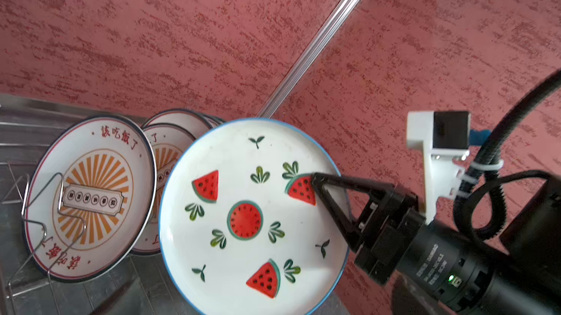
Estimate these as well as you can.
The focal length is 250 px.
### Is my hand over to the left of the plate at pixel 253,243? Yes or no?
No

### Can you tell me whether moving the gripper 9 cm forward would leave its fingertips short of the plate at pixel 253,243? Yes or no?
Yes

